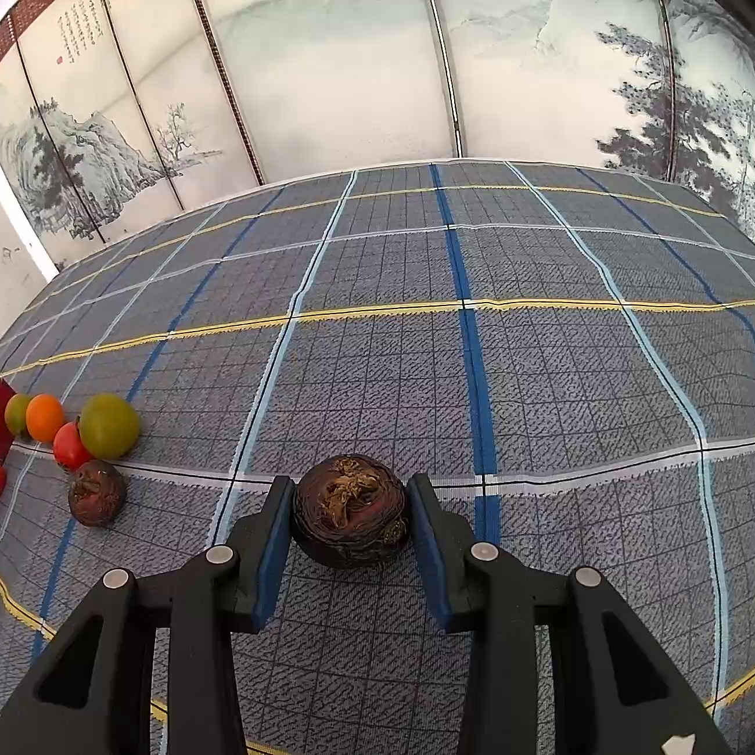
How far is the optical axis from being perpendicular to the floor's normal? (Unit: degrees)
Roughly 47°

